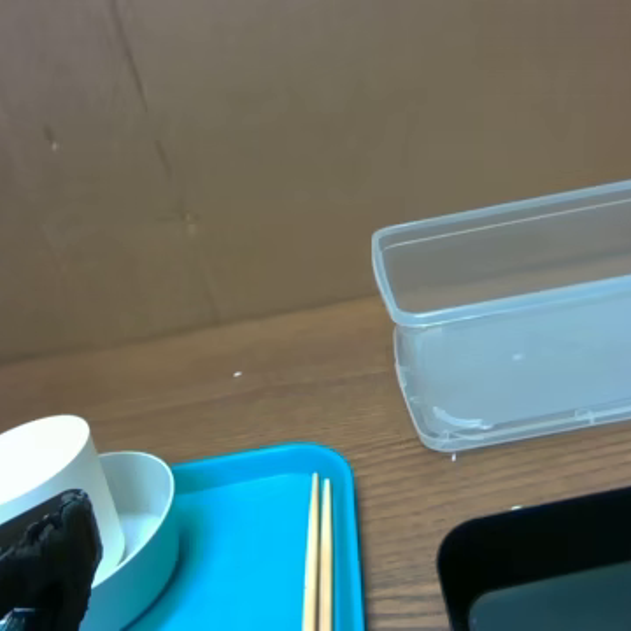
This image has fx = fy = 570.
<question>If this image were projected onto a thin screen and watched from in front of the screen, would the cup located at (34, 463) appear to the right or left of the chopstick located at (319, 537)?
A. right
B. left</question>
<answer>B</answer>
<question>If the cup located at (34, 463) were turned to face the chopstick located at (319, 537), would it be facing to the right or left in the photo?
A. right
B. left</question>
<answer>A</answer>
